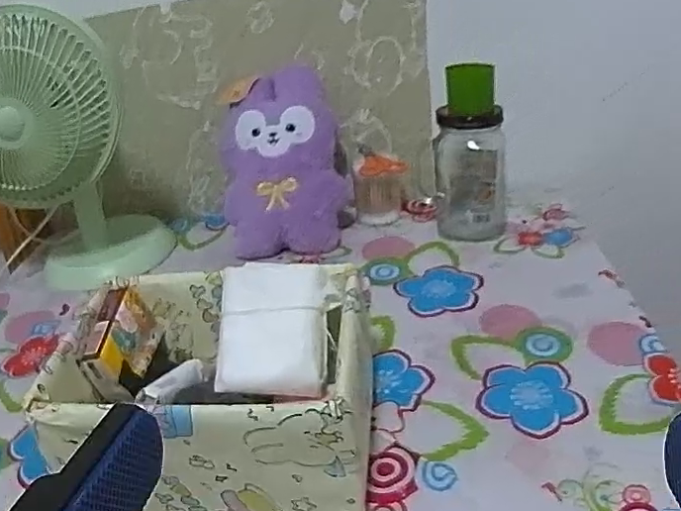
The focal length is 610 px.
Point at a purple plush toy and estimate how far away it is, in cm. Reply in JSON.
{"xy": [279, 163], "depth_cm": 64.3}
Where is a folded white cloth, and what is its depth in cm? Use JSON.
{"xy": [274, 337], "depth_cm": 38.3}
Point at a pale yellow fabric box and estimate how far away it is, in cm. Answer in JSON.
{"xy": [256, 461], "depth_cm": 30.3}
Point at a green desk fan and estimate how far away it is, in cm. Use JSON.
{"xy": [40, 142], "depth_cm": 50.2}
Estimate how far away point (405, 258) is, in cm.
63.7
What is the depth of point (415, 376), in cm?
46.2
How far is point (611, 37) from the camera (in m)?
0.721
